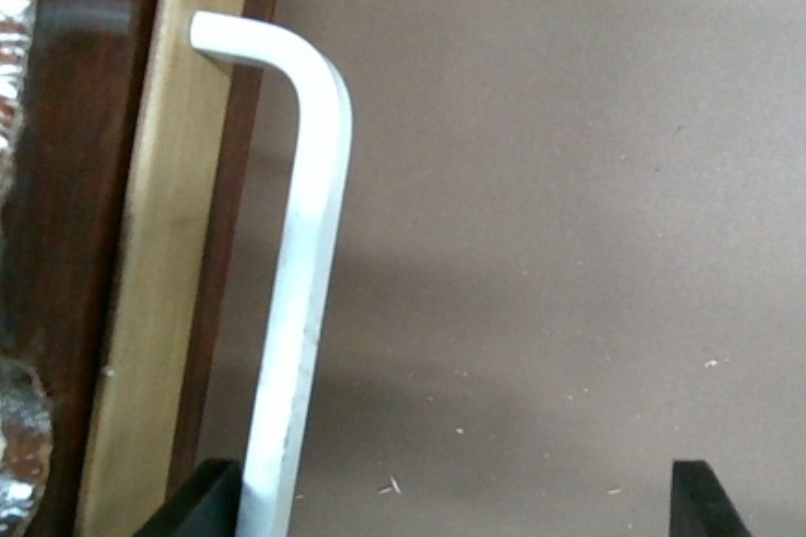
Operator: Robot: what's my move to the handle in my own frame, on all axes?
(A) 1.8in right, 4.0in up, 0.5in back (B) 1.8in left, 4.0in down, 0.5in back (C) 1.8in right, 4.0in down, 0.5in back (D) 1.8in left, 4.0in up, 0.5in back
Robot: (D)
